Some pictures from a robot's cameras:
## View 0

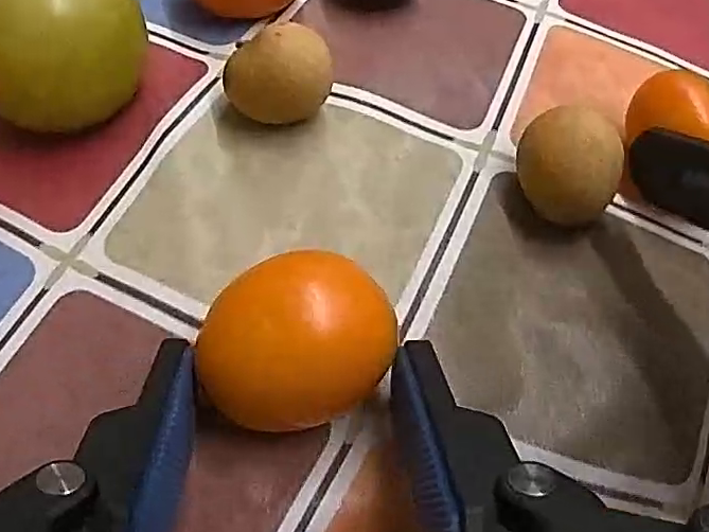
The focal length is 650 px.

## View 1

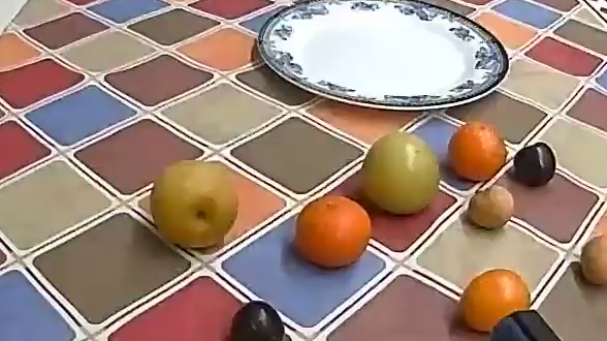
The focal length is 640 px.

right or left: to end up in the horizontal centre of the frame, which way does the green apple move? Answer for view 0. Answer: right
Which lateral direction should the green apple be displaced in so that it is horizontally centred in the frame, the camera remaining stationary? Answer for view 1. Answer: right
